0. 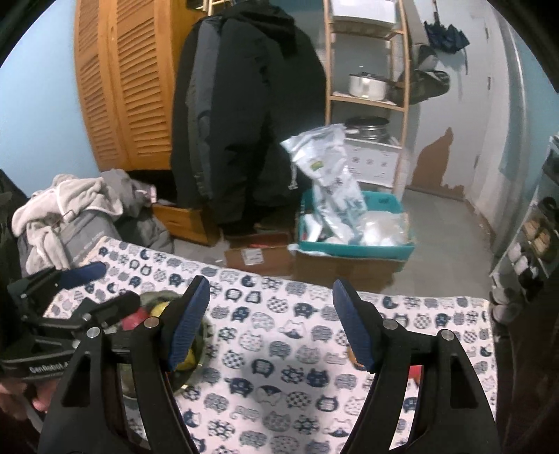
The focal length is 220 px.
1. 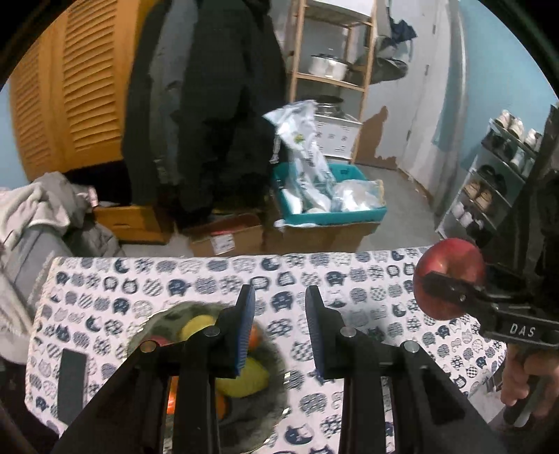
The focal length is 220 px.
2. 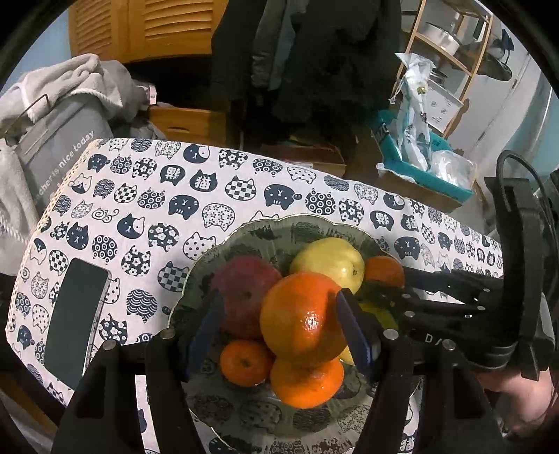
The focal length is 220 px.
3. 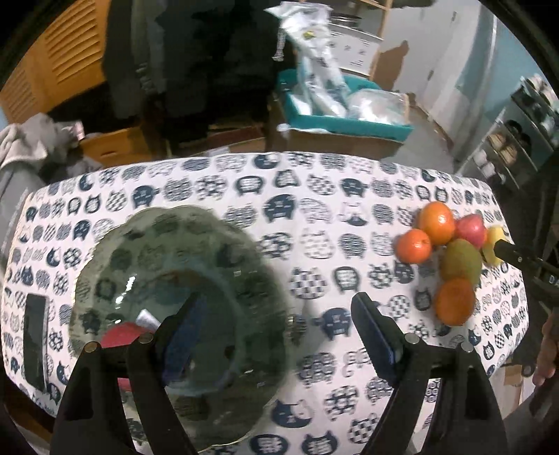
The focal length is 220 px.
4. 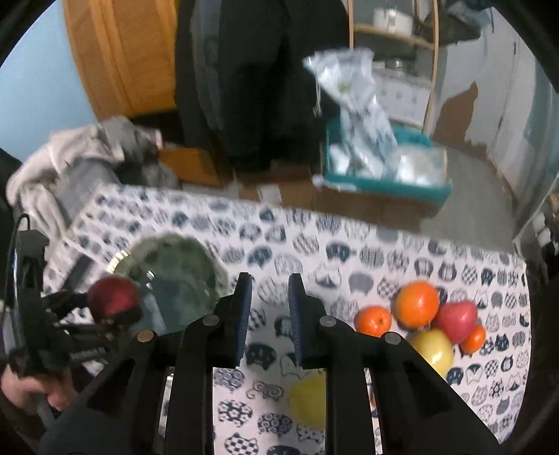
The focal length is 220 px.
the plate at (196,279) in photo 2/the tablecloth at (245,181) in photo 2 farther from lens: the tablecloth
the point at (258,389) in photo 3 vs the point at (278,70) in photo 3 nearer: the point at (258,389) in photo 3
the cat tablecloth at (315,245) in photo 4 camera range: 33 cm
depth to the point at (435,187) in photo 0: 137 cm
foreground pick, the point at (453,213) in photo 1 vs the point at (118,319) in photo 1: the point at (118,319) in photo 1
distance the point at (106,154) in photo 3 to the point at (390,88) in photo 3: 193 cm
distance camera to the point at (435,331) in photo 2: 9 cm
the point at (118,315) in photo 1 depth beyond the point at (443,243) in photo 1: 15 cm
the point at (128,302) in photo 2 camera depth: 19 cm
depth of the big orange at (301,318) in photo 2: 12 cm
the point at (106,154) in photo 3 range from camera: 59 cm
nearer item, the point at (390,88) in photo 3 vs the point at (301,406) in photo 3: the point at (301,406) in photo 3
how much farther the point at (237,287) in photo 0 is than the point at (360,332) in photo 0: 37 cm
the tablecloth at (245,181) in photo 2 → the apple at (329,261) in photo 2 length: 16 cm
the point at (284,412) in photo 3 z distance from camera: 15 cm
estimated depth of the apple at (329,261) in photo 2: 17 cm
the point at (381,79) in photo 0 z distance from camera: 58 cm
